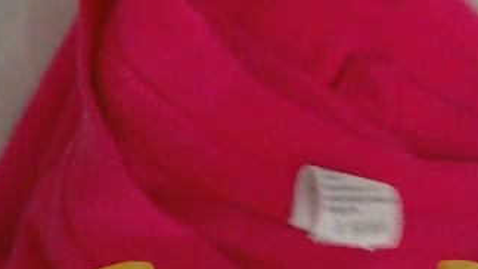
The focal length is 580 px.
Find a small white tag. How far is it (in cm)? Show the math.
Pixel: (347, 210)
Edge pixels: (341, 245), (355, 177)
Apparent span = sqrt((355 - 341)^2 + (245 - 177)^2) = 69 px
Real span ≈ 1.8 cm
Depth = focal length * real span / apparent span = 580 * 1.8 / 69 = 15.1 cm
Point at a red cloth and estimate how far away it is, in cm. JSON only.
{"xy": [255, 37], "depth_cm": 16.8}
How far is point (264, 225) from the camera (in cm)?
14.3
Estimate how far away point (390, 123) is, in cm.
19.2
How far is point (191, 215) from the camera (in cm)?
13.5
